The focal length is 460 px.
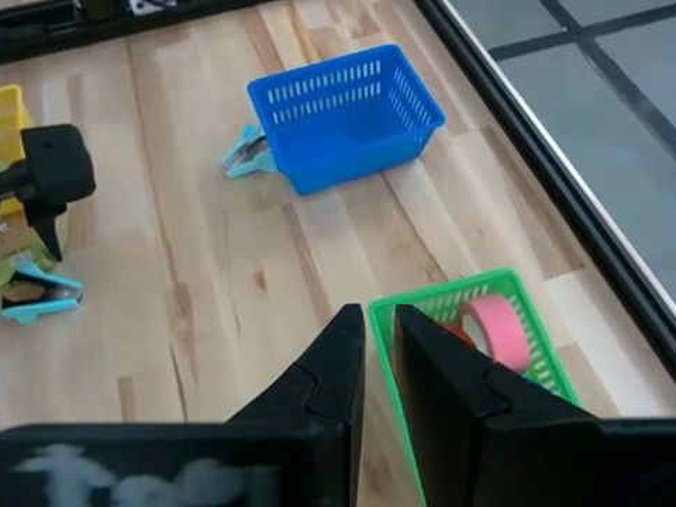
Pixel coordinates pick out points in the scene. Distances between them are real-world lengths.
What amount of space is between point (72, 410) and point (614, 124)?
6.162 ft

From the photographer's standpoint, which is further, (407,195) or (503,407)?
(407,195)

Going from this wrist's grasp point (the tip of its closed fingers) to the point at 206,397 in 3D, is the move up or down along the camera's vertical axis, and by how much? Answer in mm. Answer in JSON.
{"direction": "down", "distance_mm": 92}

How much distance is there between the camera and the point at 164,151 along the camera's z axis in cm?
46.6

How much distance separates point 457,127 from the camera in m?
0.474

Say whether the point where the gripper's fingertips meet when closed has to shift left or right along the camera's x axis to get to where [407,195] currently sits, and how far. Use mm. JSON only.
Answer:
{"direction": "right", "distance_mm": 54}

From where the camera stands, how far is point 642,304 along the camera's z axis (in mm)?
364

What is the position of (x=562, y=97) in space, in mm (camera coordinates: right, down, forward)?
(853, -591, 1716)

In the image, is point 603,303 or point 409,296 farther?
point 603,303

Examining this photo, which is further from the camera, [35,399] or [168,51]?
[168,51]

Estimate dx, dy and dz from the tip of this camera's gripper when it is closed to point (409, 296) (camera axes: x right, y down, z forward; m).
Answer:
(0.038, 0.012, 0.216)

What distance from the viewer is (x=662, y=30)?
1.886m

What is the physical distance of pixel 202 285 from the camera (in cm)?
39.6

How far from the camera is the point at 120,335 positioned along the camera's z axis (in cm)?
37.6

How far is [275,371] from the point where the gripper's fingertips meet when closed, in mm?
270

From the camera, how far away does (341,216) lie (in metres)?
0.426

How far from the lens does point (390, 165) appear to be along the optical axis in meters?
0.446

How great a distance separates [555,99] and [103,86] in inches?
65.64

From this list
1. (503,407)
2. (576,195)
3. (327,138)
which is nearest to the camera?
(503,407)

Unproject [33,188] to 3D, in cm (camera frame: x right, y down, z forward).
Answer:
(-20.0, -4.3, 30.2)

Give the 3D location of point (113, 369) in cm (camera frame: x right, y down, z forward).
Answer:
(-17.7, 9.2, 36.3)

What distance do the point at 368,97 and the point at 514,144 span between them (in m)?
0.159

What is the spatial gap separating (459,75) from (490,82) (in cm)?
4.0

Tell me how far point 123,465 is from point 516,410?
0.159 feet

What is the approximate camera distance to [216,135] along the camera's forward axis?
0.475 metres

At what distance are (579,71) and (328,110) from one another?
1.714 metres

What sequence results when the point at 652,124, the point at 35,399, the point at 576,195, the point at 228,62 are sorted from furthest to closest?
the point at 652,124, the point at 228,62, the point at 576,195, the point at 35,399
